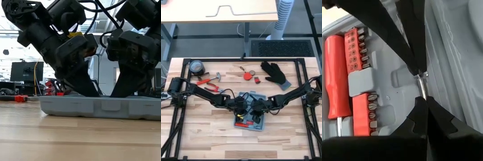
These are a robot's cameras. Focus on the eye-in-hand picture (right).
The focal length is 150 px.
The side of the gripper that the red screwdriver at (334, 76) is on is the left.
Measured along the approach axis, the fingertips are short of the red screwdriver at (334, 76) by 3.6 cm.
